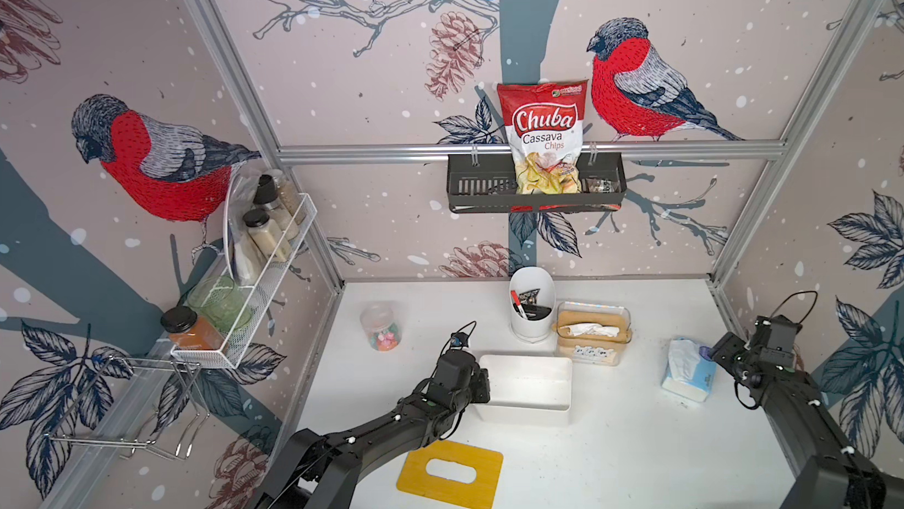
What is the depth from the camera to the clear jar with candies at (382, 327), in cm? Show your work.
Opposite edges: (371, 303), (392, 351)
Actual size ≈ 14.0 cm
Size in the image = √((392 − 371)² + (351 − 303)²) = 52 px
Focal length ≈ 400 px
Depth = focal length × actual size / size in the image = 400 × 14.0 / 52 = 107.7 cm
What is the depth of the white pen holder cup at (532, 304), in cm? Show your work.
Opposite edges: (532, 266), (532, 342)
Actual size ≈ 20.4 cm
Size in the image = 342 − 266 = 76 px
Depth = focal length × actual size / size in the image = 400 × 20.4 / 76 = 107.4 cm
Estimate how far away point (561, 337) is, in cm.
98.1
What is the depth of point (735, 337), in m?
0.793
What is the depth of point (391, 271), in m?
1.250
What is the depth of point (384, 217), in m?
1.109
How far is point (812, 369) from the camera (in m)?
0.900
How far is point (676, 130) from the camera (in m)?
0.951
